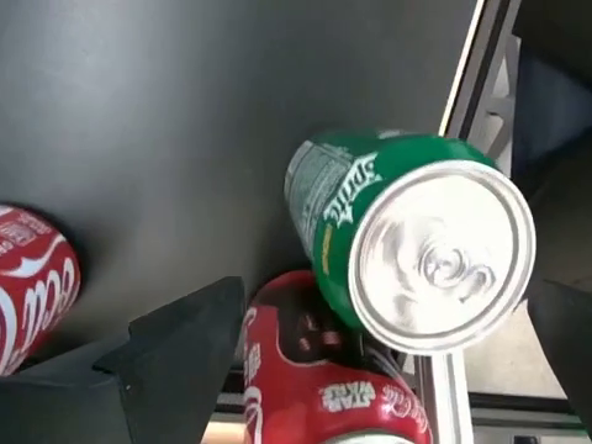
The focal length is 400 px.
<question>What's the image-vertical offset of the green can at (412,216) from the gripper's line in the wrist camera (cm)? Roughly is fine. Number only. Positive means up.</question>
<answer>+2</answer>
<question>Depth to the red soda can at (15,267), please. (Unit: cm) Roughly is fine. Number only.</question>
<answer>15</answer>
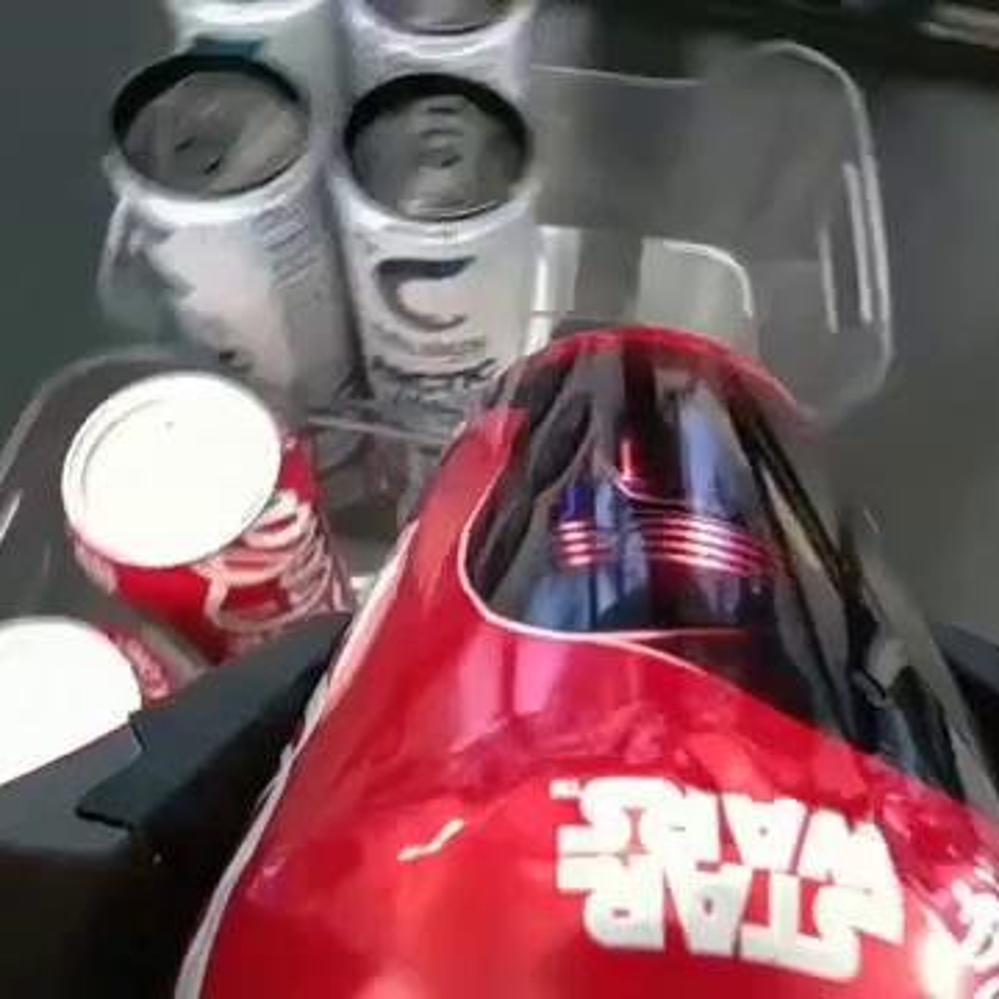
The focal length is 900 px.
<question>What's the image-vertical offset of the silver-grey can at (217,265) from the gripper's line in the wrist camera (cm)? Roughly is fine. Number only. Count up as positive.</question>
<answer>+3</answer>
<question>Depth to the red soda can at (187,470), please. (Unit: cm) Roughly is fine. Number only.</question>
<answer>23</answer>
